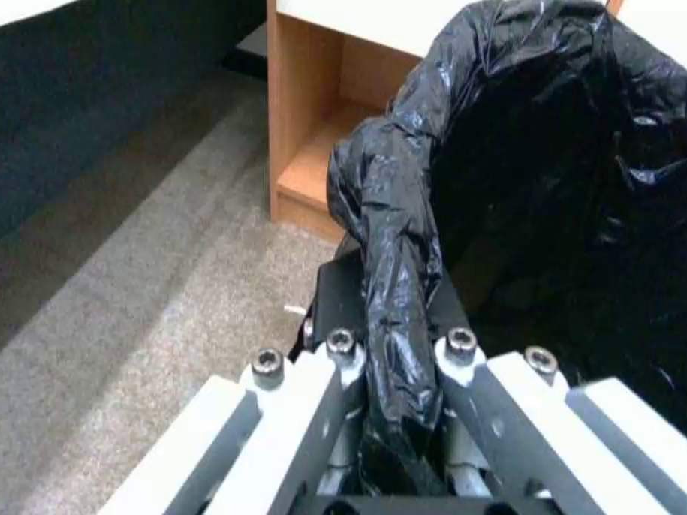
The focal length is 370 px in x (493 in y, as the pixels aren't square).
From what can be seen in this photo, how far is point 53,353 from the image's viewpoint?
1.599 feet

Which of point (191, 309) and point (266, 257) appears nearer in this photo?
point (191, 309)

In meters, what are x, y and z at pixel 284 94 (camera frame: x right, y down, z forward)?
(-0.090, -0.189, 0.564)

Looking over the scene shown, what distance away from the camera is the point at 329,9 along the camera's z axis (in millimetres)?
450

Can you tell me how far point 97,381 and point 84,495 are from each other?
0.112m

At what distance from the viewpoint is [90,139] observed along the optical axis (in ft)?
1.314

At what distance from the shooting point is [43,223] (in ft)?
2.008

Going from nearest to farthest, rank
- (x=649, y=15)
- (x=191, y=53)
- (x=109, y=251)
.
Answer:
(x=649, y=15), (x=191, y=53), (x=109, y=251)

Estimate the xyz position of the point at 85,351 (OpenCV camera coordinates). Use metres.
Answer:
(-0.351, 0.096, 0.494)

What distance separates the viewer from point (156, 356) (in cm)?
50.1

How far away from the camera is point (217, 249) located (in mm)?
626

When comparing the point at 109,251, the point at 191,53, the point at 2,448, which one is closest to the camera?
the point at 2,448

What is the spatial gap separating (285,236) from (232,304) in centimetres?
14.5

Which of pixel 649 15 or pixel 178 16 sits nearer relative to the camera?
pixel 649 15

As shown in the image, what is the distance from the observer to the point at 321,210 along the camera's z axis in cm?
64.0

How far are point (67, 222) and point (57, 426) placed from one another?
0.301m

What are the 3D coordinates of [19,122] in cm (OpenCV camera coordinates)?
(-29.2, -9.1, 32.5)

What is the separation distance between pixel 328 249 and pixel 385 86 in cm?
33.9

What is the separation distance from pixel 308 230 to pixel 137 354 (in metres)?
0.311

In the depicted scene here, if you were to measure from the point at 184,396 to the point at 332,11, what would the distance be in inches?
16.24

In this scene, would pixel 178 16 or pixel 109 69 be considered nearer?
pixel 109 69

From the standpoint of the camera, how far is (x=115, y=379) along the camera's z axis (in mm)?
477

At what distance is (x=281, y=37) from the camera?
51.0 centimetres
